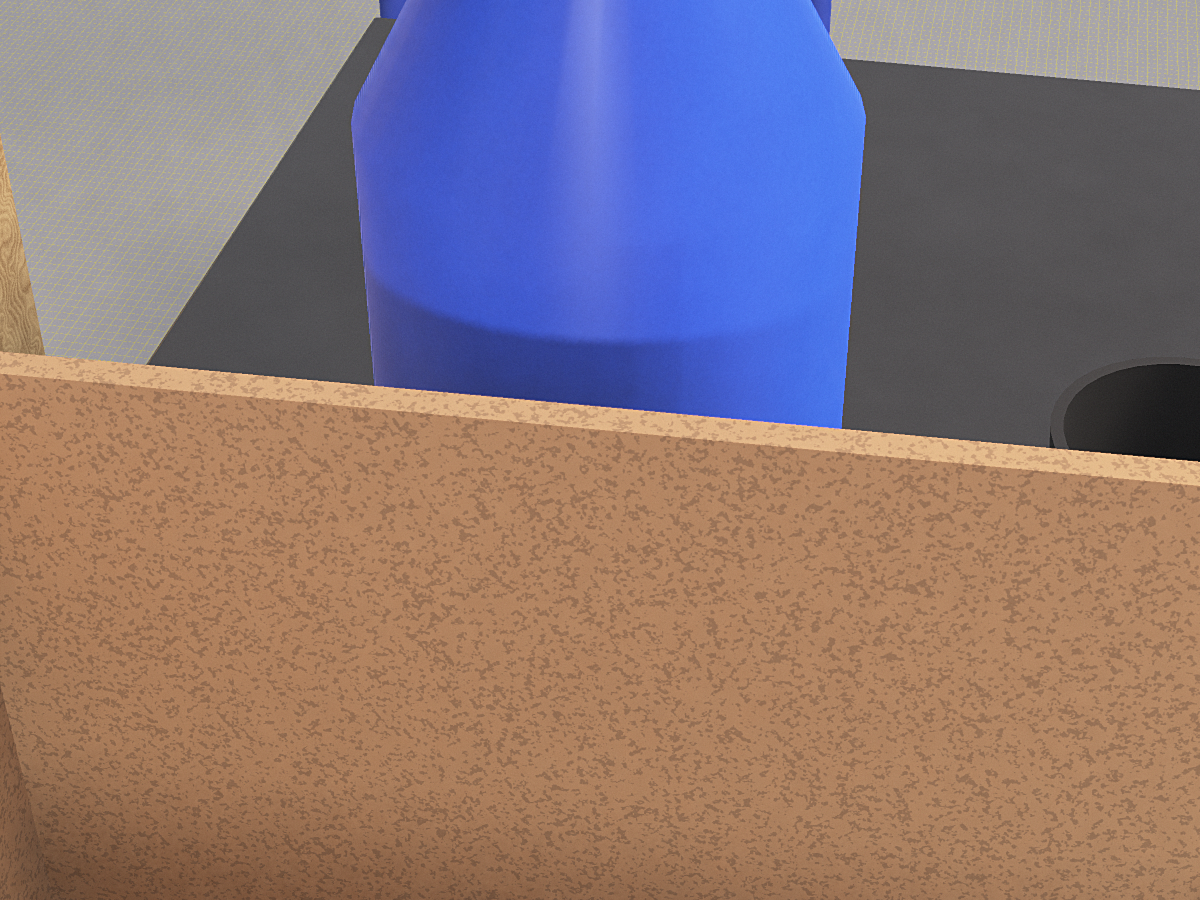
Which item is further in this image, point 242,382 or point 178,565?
point 178,565

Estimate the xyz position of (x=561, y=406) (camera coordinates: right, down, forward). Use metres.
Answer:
(-0.006, -0.006, 0.314)

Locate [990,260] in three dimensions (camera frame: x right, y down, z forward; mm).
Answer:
(140, -68, 754)

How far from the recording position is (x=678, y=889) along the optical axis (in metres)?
0.367

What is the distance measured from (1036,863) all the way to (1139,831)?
18mm

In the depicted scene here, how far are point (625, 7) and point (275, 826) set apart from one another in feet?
0.518

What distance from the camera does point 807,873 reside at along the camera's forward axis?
36.0 cm

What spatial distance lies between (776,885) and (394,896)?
0.070m

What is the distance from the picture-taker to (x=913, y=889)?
1.173 feet

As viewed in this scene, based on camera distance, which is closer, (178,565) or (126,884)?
(178,565)

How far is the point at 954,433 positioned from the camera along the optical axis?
67.2cm

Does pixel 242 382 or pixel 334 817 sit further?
pixel 334 817

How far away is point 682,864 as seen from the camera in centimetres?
36.3

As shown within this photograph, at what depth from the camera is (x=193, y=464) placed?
0.326 m

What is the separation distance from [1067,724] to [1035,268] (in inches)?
17.39

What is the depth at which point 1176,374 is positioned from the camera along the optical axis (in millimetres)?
506

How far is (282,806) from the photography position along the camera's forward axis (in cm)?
37.1

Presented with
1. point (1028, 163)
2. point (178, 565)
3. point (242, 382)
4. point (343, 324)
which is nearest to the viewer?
point (242, 382)

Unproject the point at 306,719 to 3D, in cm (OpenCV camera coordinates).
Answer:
(-5.0, 4.6, 35.7)

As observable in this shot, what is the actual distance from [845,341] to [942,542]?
7.3 cm

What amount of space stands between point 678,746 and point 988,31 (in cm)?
278.0

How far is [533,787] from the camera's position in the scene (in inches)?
14.08

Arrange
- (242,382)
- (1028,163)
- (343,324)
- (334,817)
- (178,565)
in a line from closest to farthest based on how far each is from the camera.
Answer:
(242,382) → (178,565) → (334,817) → (343,324) → (1028,163)
